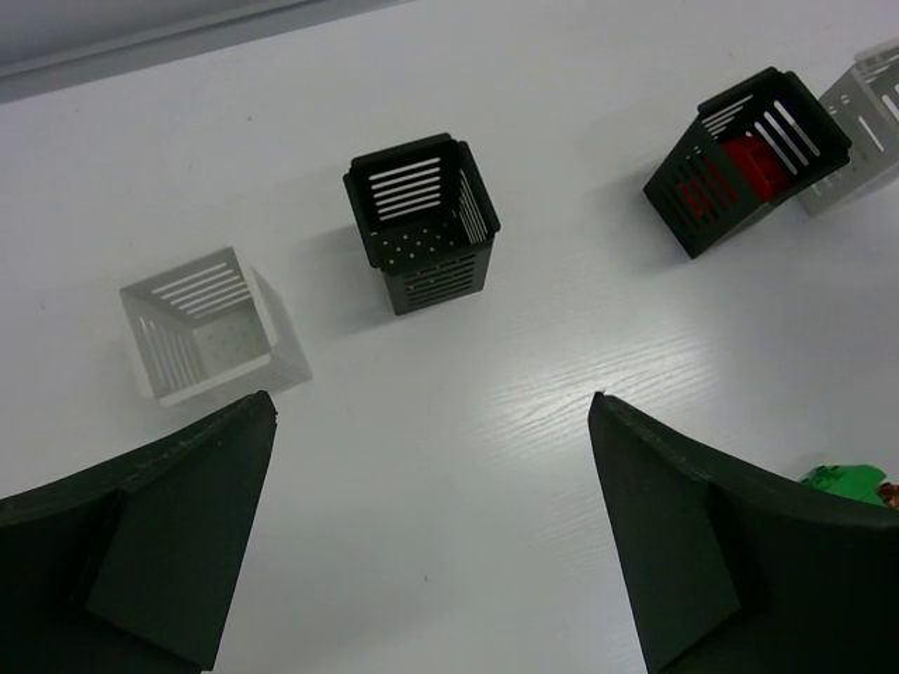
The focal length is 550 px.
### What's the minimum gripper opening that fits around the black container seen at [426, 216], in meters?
That'd be about 0.084 m.

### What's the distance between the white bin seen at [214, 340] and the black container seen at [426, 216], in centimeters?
Just about 19.6 cm.

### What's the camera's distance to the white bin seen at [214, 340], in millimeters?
Estimated at 432 mm.

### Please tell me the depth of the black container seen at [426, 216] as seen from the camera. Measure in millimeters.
Maybe 456 mm.

